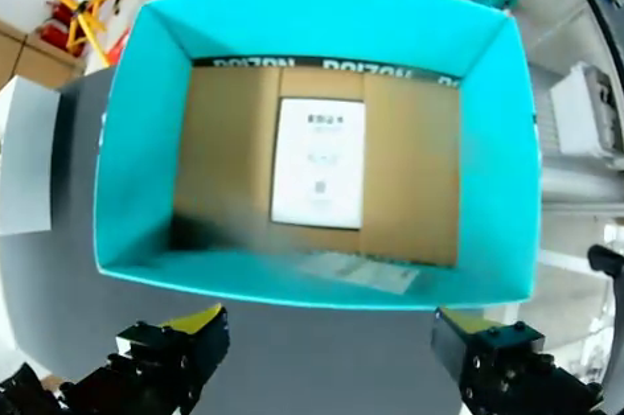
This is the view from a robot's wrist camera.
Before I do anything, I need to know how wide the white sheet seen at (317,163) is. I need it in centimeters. about 11.1 cm
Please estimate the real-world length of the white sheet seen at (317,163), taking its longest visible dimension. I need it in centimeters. about 16.3 cm
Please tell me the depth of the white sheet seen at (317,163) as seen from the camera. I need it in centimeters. about 34.4 cm
